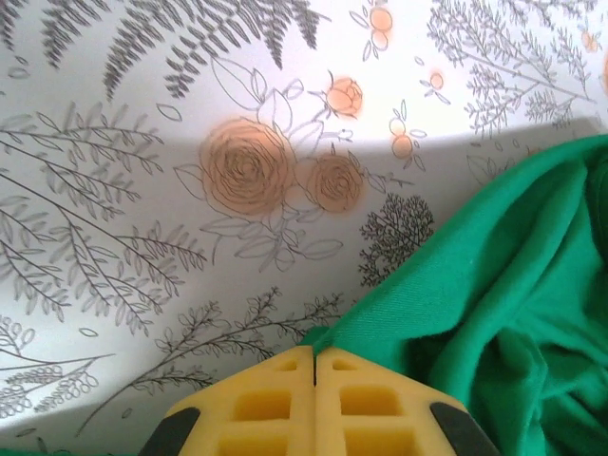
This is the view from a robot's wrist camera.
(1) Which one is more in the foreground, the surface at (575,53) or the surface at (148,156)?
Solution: the surface at (148,156)
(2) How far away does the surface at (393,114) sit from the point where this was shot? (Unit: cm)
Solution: roughly 18.1 centimetres
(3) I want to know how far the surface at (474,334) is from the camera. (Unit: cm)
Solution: roughly 15.7 centimetres
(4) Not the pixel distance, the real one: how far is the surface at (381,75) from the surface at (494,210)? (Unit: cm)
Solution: roughly 8.3 centimetres
